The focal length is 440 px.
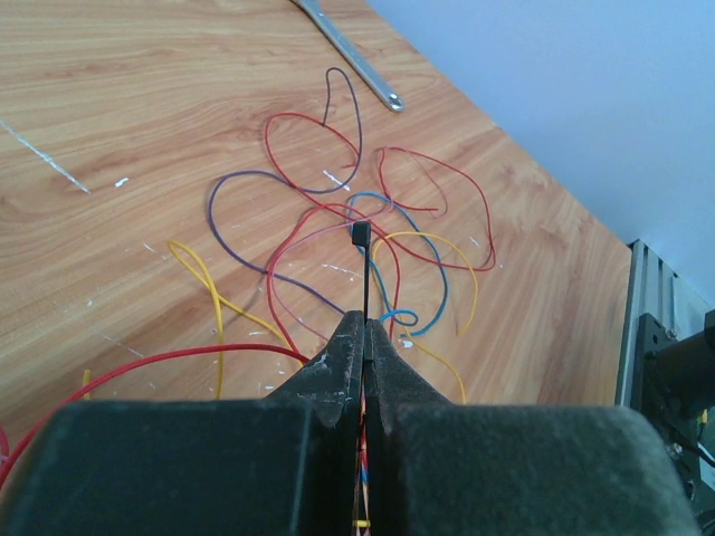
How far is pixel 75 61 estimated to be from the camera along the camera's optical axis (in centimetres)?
27.8

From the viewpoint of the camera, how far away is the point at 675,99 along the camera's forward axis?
1.858 ft

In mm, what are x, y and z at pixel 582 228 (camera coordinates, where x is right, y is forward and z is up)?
(283, 563, 57)

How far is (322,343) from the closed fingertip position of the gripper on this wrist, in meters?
0.11

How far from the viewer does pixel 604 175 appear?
0.65m

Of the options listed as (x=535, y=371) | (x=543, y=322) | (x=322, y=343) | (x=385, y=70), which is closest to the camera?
(x=322, y=343)

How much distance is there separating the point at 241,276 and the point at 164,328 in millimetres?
54

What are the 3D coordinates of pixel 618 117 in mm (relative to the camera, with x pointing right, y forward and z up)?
(356, 606, 217)

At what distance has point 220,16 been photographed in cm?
40.5

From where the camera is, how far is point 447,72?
2.260 feet

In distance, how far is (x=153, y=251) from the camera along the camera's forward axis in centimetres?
22.9

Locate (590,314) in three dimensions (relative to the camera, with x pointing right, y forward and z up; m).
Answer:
(0.228, 0.437, -0.043)

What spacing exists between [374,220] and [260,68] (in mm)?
179

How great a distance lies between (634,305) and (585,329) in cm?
14.6

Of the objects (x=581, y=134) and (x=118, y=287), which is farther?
(x=581, y=134)

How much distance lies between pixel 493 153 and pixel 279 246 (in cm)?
37.9

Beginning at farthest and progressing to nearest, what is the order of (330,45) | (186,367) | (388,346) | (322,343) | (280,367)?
(330,45)
(322,343)
(280,367)
(186,367)
(388,346)

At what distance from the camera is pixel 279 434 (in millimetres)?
34

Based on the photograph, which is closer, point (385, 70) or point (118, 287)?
point (118, 287)

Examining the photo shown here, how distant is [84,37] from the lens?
29.5 cm

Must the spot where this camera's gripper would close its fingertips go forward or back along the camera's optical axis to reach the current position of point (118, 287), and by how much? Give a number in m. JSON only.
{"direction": "forward", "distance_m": 0.059}

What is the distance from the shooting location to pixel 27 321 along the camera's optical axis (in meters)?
0.18

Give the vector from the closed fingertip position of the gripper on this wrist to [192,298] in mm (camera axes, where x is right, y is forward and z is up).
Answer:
(-88, 76, 5)

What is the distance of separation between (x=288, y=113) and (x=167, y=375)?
251 mm

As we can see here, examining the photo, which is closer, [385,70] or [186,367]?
[186,367]

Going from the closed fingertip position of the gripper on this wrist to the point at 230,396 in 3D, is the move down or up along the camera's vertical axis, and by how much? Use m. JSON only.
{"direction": "down", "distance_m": 0.041}

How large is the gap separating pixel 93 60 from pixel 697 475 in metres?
0.55
